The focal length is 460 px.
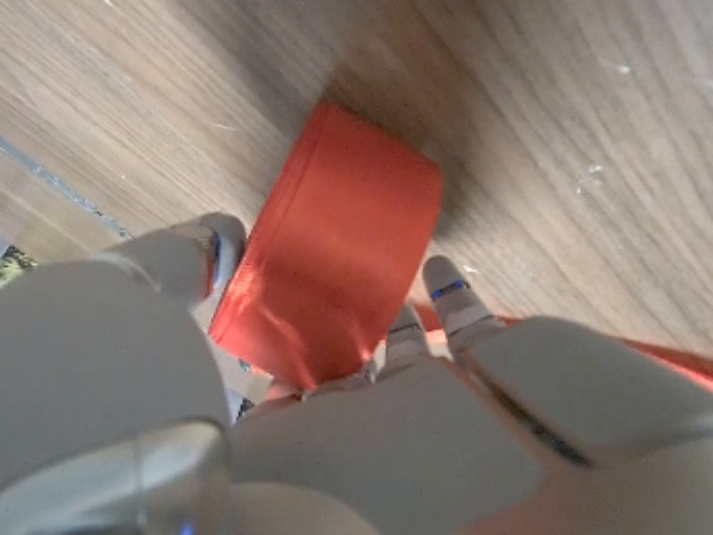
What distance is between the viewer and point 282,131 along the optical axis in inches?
7.50

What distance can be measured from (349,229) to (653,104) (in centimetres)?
8.5

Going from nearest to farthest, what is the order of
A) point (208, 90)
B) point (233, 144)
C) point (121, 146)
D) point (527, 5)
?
point (527, 5), point (208, 90), point (233, 144), point (121, 146)

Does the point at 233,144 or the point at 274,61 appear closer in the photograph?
the point at 274,61

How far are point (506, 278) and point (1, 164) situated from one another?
1.169ft

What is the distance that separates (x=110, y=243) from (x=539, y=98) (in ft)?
1.091

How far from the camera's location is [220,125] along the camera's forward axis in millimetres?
198

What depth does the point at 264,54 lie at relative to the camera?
16.2 cm

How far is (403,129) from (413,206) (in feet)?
0.145

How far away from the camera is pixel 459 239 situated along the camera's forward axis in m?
0.214

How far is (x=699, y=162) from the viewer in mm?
155

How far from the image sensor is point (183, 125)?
206mm

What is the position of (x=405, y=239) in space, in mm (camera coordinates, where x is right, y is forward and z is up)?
(12, 136, 7)

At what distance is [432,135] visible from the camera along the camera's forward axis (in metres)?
0.172

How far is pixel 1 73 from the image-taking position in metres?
0.215

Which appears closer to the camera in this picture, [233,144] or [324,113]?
[324,113]

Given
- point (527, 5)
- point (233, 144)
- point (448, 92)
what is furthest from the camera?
point (233, 144)

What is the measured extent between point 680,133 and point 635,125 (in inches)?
0.42

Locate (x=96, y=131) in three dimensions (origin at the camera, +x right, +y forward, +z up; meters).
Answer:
(-0.143, 0.231, 0.070)

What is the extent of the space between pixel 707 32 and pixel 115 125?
22.5 centimetres

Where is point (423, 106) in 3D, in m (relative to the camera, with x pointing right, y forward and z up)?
(0.020, 0.163, 0.049)

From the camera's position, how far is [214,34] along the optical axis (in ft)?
0.525

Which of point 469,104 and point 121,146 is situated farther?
point 121,146
